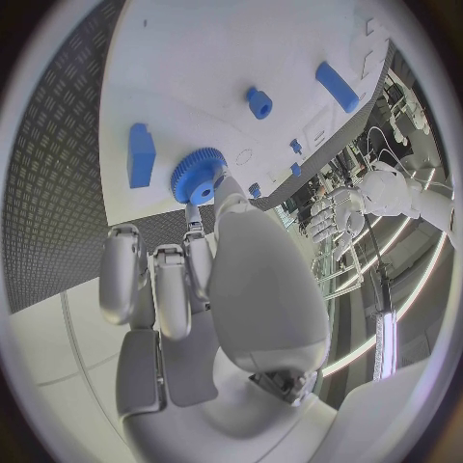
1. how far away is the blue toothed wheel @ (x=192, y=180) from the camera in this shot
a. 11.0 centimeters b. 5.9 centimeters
a
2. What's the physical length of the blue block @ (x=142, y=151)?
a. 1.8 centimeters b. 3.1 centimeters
b
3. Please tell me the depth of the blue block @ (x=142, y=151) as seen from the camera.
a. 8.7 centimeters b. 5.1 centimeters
b
